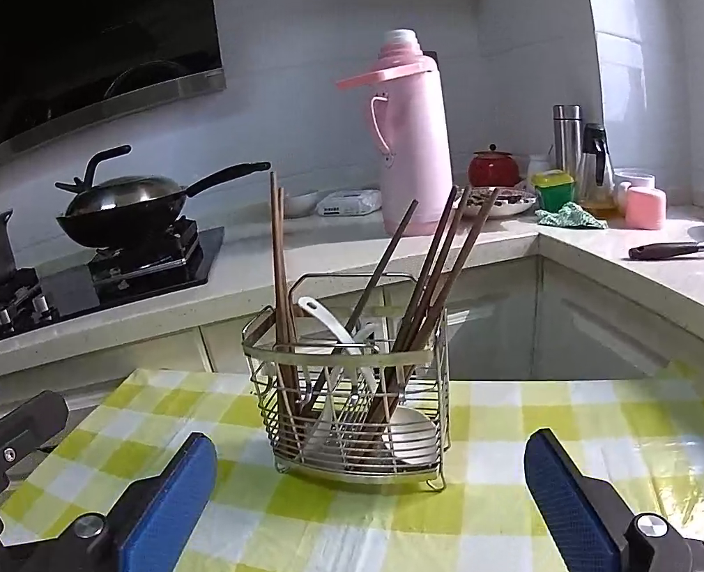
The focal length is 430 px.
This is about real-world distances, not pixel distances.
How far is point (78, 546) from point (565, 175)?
88.7 centimetres

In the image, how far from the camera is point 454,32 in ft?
3.63

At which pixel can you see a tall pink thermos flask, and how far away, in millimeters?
(415,137), 685 millimeters

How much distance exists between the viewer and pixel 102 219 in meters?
0.71

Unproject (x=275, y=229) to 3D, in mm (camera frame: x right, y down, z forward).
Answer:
(-67, -51, 374)

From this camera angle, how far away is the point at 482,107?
1200mm

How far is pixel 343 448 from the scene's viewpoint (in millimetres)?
332

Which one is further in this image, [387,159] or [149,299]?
[387,159]

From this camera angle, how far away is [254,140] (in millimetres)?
1109

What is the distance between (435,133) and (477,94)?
63.2 cm

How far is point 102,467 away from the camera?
408 millimetres

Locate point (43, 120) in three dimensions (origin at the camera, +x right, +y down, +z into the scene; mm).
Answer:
(-794, -445, 839)

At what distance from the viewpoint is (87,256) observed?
1.05 meters

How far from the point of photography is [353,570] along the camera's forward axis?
0.27 m

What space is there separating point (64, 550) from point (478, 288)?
72.0cm

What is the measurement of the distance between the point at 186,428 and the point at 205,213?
0.81m

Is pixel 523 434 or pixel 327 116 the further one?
pixel 327 116

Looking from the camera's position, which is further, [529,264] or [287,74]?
[287,74]
